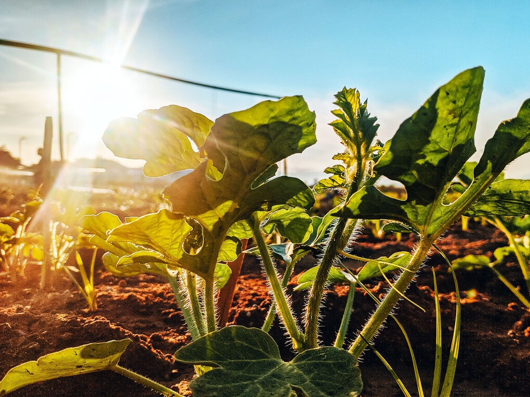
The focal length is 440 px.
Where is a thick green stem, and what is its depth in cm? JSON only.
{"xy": [276, 286], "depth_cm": 20.0}
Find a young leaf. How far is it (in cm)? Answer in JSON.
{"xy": [424, 154], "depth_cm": 16.7}
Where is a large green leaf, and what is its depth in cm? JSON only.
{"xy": [235, 180], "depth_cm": 17.0}
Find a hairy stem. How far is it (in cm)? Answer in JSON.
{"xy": [322, 278], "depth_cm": 19.4}
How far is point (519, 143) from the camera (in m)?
0.17
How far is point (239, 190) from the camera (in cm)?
17.5
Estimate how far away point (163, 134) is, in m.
0.21
